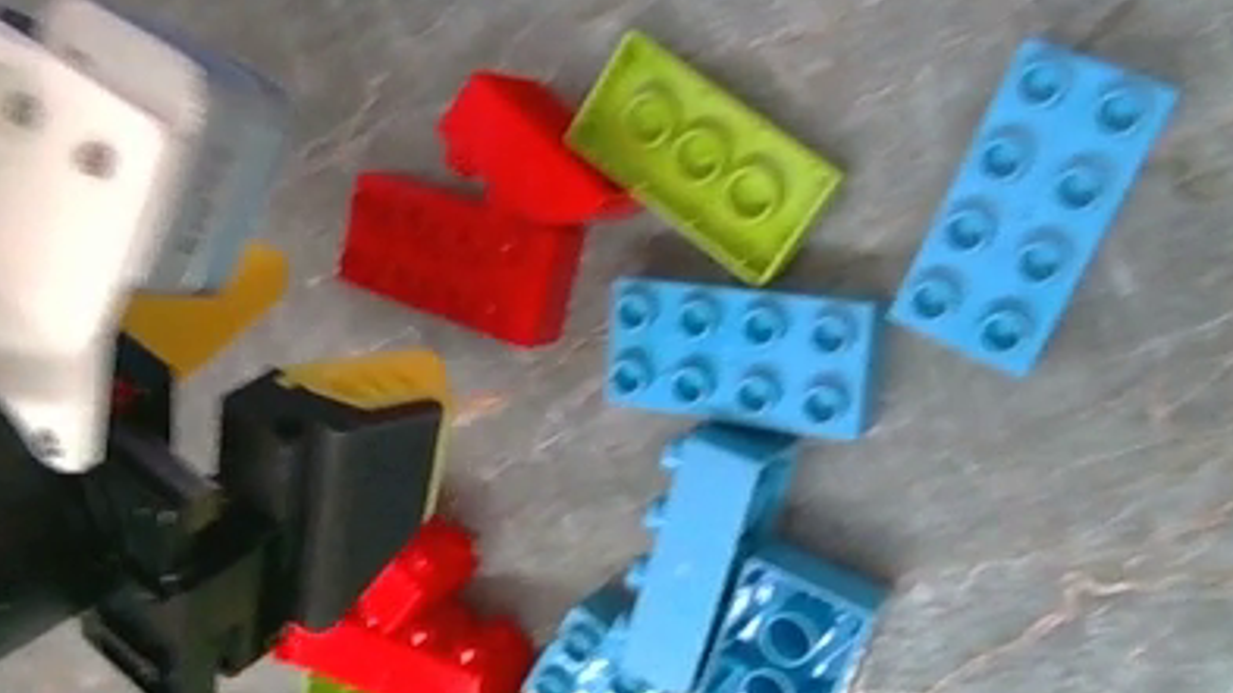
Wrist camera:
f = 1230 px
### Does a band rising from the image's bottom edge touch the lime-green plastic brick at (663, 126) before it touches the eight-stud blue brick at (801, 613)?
No

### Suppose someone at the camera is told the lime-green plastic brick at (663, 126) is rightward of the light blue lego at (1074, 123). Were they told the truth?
No

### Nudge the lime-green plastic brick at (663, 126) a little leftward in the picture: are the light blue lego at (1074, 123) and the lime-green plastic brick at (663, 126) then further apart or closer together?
Further apart

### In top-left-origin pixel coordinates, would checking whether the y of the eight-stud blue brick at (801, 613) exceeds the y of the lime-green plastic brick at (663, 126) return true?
Yes

